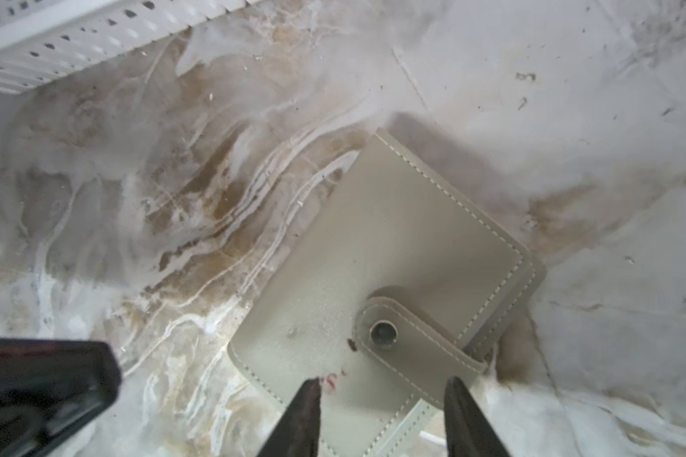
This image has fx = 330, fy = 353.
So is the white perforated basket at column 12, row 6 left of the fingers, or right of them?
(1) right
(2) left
(2) left
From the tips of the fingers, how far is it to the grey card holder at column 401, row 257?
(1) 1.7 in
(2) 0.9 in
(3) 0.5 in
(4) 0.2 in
(1) 1.7 in
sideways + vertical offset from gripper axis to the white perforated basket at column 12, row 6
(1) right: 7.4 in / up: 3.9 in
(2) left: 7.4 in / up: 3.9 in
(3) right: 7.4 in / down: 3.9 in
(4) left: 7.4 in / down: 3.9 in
(2) left: 7.4 in / up: 3.9 in
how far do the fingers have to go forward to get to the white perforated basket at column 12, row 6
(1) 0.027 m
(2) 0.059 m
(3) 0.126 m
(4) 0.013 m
(3) 0.126 m
